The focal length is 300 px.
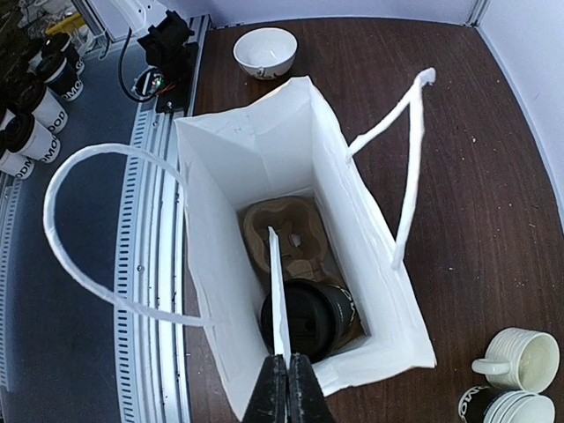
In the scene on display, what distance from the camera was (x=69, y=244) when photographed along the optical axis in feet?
1.501

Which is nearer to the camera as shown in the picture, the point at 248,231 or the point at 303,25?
the point at 248,231

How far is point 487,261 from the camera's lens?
0.406m

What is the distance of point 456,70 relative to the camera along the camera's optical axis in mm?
532

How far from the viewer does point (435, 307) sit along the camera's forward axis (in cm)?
39.3

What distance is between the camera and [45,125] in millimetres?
504

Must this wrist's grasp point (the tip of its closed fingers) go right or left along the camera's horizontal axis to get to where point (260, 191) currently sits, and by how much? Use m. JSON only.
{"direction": "left", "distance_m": 0.033}

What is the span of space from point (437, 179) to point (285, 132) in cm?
33.1

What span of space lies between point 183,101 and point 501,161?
618 millimetres

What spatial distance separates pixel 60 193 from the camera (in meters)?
0.494

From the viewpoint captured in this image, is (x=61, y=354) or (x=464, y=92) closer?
(x=61, y=354)

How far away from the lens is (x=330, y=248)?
1.330ft

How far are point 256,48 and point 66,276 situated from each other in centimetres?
56.6

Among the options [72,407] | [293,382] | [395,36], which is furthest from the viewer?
[395,36]

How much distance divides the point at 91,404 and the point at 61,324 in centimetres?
15.5

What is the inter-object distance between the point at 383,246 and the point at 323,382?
91mm

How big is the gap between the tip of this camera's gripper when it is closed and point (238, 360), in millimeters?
97

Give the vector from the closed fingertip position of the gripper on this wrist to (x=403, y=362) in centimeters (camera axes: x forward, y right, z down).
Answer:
(6.1, 6.8, 3.7)

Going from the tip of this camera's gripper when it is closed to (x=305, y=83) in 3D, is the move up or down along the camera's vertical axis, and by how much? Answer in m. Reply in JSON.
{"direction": "up", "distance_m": 0.146}

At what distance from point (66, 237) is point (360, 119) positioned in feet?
1.938

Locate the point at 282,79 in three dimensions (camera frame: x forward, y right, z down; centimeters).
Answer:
(53.8, -0.8, -24.9)

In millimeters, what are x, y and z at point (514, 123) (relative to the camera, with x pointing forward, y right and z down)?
(484, 479, -181)

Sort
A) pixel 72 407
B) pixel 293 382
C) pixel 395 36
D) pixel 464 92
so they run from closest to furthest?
pixel 293 382 → pixel 72 407 → pixel 464 92 → pixel 395 36

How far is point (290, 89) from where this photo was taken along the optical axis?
0.206 meters

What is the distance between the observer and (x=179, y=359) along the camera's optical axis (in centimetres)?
39.2

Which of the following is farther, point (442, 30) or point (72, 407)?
point (442, 30)

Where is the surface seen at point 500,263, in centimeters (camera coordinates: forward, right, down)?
(40.3, 35.4, 8.9)
